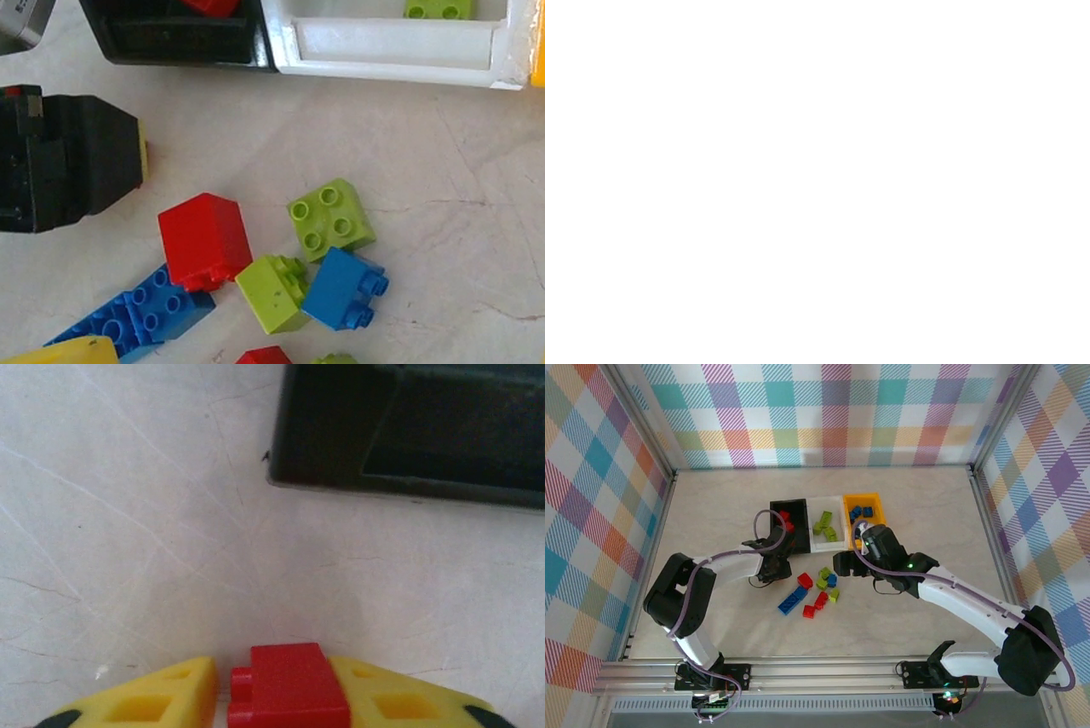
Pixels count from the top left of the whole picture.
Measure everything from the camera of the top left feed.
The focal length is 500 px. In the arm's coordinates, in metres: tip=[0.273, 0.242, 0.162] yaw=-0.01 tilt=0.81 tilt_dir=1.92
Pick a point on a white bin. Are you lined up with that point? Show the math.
White bin: at (391, 41)
Spot straight below the gripper: (443, 337)
Error right in the image ≈ -0.007 m
Error up in the image ≈ 0.127 m
Image right, in the arm's axes = (cos(yaw), sin(yaw)) = (cos(-0.01), sin(-0.01)) = (1.000, -0.010)
Image up, in the arm's axes = (-sin(yaw), cos(yaw)) = (0.010, 1.000)
Move = error right × image right + error up × image up = -0.007 × (1.000, -0.010) + 0.127 × (0.010, 1.000) = (-0.006, 0.127) m
New position = tip + move = (0.273, 0.242) + (-0.006, 0.127) = (0.267, 0.369) m
Length of the move = √((-0.006)² + 0.127²) = 0.127 m
Lined up (within 0.02 m)? 0.127 ≥ 0.02, so no
